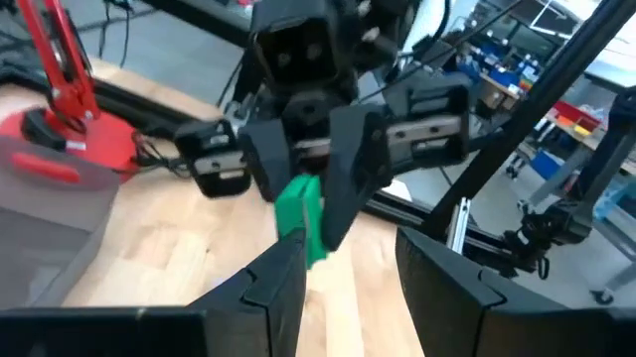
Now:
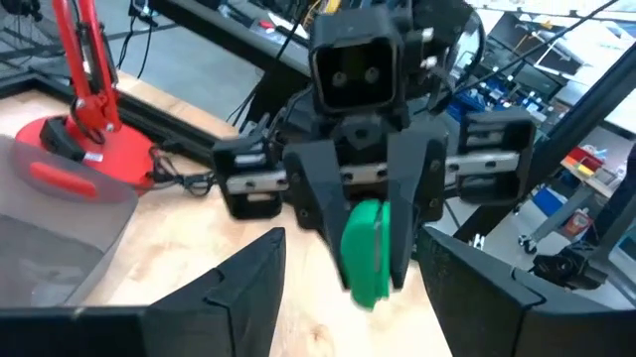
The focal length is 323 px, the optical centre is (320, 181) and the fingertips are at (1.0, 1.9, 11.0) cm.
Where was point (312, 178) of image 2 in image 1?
[263, 155]
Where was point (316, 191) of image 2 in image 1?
[266, 168]
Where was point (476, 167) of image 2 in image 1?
[421, 133]
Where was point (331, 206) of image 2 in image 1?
[279, 181]
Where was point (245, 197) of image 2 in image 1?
[217, 176]
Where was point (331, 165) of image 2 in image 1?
[280, 142]
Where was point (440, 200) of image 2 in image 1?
[387, 167]
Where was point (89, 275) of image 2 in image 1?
[77, 256]
